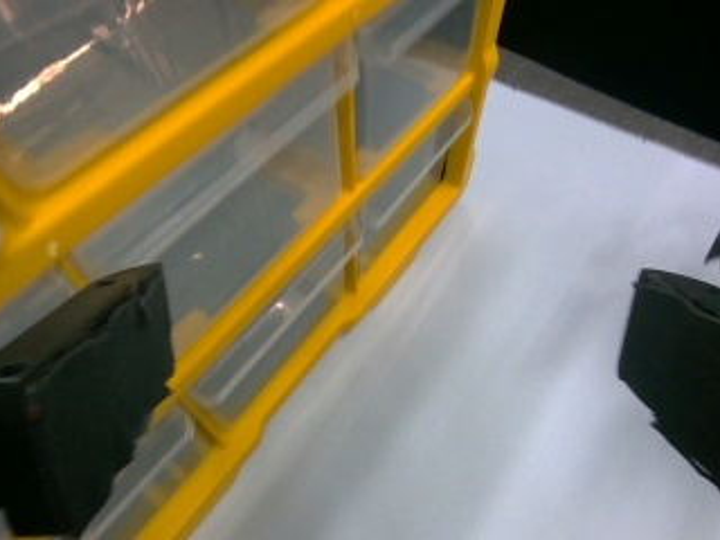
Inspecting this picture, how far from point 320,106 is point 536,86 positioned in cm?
136.1

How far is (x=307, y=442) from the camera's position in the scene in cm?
29.0

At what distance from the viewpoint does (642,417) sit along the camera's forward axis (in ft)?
0.988

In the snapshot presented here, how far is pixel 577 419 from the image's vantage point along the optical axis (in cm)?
30.0

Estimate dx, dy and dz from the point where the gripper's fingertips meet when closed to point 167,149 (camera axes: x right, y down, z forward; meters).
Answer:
(-0.058, -0.039, 0.015)

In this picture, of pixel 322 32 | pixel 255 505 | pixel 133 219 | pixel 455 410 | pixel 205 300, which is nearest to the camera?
pixel 133 219

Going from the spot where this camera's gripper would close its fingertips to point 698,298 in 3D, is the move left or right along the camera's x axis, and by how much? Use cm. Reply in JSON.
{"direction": "right", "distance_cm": 4.5}

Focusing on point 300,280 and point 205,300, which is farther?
point 300,280

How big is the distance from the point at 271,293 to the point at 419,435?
14.0 centimetres

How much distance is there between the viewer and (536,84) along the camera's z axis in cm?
135.4

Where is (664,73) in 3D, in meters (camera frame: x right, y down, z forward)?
(0.711, -0.460, 1.146)

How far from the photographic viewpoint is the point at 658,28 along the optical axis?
1.091 meters

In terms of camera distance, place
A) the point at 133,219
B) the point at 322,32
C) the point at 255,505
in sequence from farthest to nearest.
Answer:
1. the point at 255,505
2. the point at 322,32
3. the point at 133,219

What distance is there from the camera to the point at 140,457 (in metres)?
0.187

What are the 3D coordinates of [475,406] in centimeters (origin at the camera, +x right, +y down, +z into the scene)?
(7.2, 8.4, 30.4)

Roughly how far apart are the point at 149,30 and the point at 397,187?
171 mm

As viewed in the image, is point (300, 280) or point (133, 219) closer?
point (133, 219)

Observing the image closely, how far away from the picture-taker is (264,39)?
0.475ft

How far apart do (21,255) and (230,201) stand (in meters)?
0.073

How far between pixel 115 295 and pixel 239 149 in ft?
0.269

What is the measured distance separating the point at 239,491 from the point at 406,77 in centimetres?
23.9

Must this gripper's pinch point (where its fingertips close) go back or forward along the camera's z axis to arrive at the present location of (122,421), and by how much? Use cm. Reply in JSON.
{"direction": "back", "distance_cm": 4.0}

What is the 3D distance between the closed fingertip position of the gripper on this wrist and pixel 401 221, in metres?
0.232

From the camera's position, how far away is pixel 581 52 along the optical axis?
1.250m

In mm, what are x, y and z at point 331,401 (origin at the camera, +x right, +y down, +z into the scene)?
(-18, 82, 304)

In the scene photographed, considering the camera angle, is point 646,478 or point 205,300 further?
point 646,478

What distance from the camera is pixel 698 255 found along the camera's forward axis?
1.203 feet
